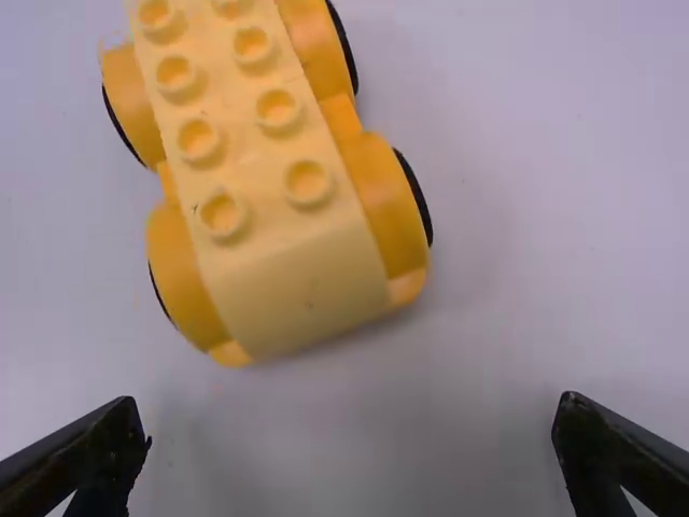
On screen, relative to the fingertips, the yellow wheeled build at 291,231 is higher.
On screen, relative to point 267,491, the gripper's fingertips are higher.
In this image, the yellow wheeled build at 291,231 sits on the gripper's left.
